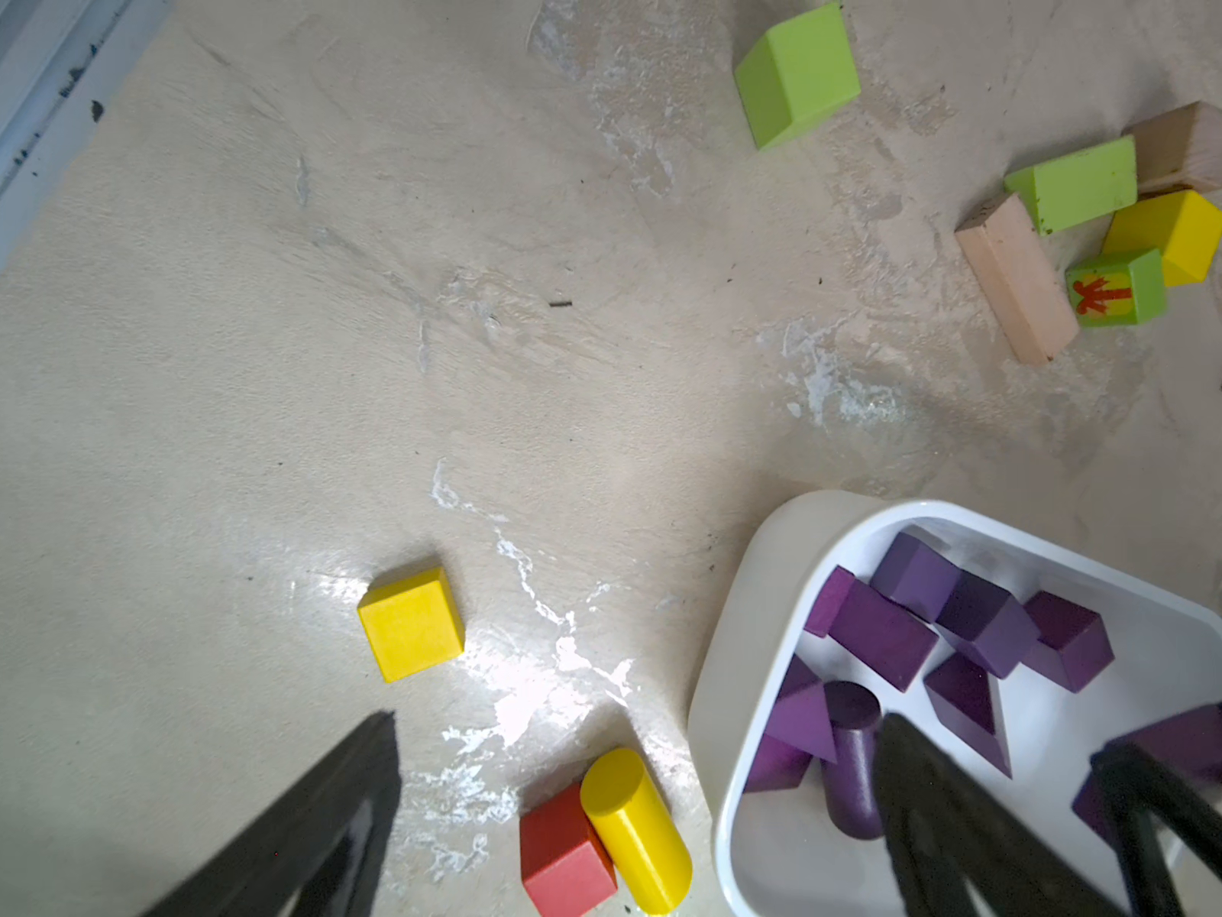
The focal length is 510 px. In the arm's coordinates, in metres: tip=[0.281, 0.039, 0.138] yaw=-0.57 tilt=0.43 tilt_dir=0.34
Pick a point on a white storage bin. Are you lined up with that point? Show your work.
White storage bin: at (793, 867)
Where the gripper would land: (560, 539)
Gap right in the image ≈ 0.087 m
Gap up in the image ≈ -0.126 m
Image right, in the arm's axes = (cos(yaw), sin(yaw)) = (cos(-0.57), sin(-0.57)) = (0.842, -0.540)
Image up, in the arm's axes = (-sin(yaw), cos(yaw)) = (0.540, 0.842)
Move = gap right · image right + gap up · image up = 0.087 · (0.842, -0.540) + (-0.126) · (0.540, 0.842) = (0.005, -0.153) m
New position = tip + move = (0.281, 0.039) + (0.005, -0.153) = (0.286, -0.114) m
Distance to move = √(0.005² + (-0.153)²) = 0.153 m
Lined up (within 0.02 m)? 0.153 ≥ 0.02, so no
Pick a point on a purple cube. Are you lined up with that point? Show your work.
Purple cube: at (1068, 654)
Where the gripper would land: (560, 539)
Gap right in the image ≈ 0.239 m
Gap up in the image ≈ -0.064 m
Image right, in the arm's axes = (cos(yaw), sin(yaw)) = (cos(-0.57), sin(-0.57)) = (0.842, -0.540)
Image up, in the arm's axes = (-sin(yaw), cos(yaw)) = (0.540, 0.842)
Move = gap right · image right + gap up · image up = 0.239 · (0.842, -0.540) + (-0.064) · (0.540, 0.842) = (0.167, -0.183) m
New position = tip + move = (0.281, 0.039) + (0.167, -0.183) = (0.448, -0.144) m
Distance to move = √(0.167² + (-0.183)²) = 0.248 m
Lined up (within 0.02 m)? 0.248 ≥ 0.02, so no
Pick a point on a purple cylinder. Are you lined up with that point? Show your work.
Purple cylinder: at (854, 708)
Where the gripper would land: (560, 539)
Gap right in the image ≈ 0.131 m
Gap up in the image ≈ -0.081 m
Image right, in the arm's axes = (cos(yaw), sin(yaw)) = (cos(-0.57), sin(-0.57)) = (0.842, -0.540)
Image up, in the arm's axes = (-sin(yaw), cos(yaw)) = (0.540, 0.842)
Move = gap right · image right + gap up · image up = 0.131 · (0.842, -0.540) + (-0.081) · (0.540, 0.842) = (0.067, -0.139) m
New position = tip + move = (0.281, 0.039) + (0.067, -0.139) = (0.348, -0.100) m
Distance to move = √(0.067² + (-0.139)²) = 0.154 m
Lined up (within 0.02 m)? 0.154 ≥ 0.02, so no
